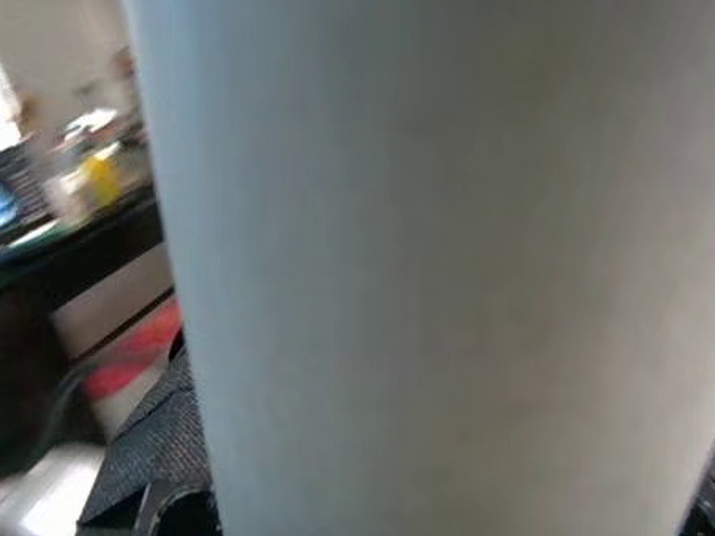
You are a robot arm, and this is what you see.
Prompt: How far away does the leg at (456,213) sit from the point where this was shot? (in mm)
Response: 46

Prompt: How far are the spot at pixel (190,13) and the leg at (456,213) from each other? (in mm)
Response: 24

Prompt: the depth at the spot at pixel (190,13)? (in mm)
Response: 46

Prompt: From where this photo was taken, how far away is the spot at pixel (534,93)? (in mm)
Response: 42

Prompt: What's the camera depth reading for the spot at pixel (393,469)? (in mm)
Response: 56

Prompt: the spot at pixel (30,475) vs the spot at pixel (657,243), which is further away
Response: spot at pixel (30,475)

